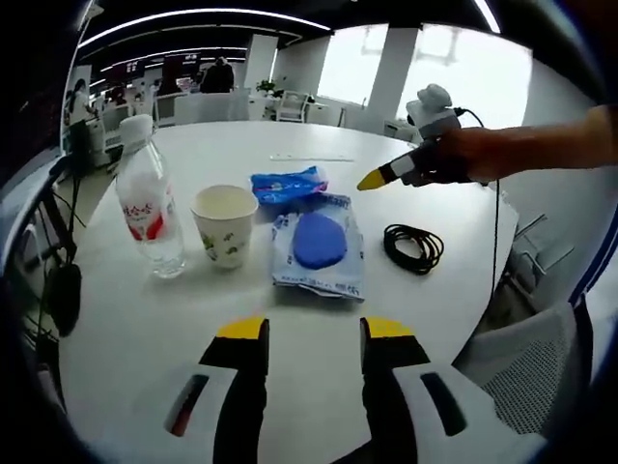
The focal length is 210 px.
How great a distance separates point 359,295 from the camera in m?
0.22

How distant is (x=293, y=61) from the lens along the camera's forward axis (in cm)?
422.3

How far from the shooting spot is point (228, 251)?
20.4 cm

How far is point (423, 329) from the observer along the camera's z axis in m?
0.21

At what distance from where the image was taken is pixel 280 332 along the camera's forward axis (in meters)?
0.18

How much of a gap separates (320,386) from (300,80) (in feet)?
18.71

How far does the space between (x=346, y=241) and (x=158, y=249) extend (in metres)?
0.25

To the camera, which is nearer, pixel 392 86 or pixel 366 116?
pixel 366 116

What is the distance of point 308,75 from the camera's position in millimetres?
3947

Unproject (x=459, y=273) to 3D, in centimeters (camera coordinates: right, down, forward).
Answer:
(27.0, 8.0, 30.7)

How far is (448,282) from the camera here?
0.928 feet

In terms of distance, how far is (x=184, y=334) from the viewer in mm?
150

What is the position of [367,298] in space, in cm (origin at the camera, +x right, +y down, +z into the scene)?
(6.5, 8.4, 23.7)

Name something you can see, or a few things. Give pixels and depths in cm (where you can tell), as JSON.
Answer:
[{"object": "water bottle", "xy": [150, 214]}, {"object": "coiled black cable", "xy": [413, 246]}, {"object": "round white table", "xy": [290, 319], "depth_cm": 19.6}, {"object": "blue wrapper", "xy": [286, 185], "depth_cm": 35.0}]

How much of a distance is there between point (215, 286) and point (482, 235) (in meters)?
0.68

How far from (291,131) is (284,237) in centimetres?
72.0

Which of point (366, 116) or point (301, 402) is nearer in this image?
point (301, 402)

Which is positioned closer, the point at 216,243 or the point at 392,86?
the point at 216,243
